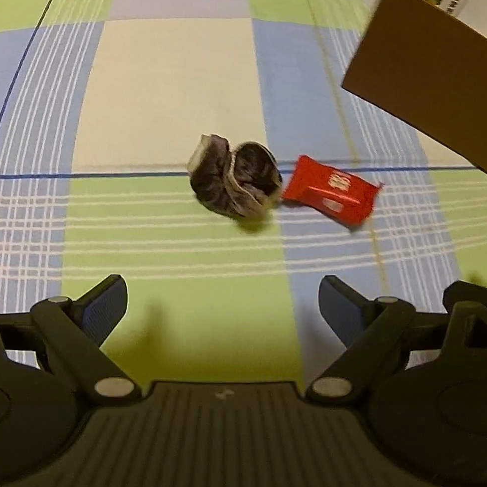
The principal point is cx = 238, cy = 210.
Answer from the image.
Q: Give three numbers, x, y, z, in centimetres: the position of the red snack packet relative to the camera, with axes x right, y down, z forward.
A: 6.9, 0.1, 24.2
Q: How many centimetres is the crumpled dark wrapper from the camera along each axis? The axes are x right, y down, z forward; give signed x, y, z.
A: 0.5, -0.7, 20.9
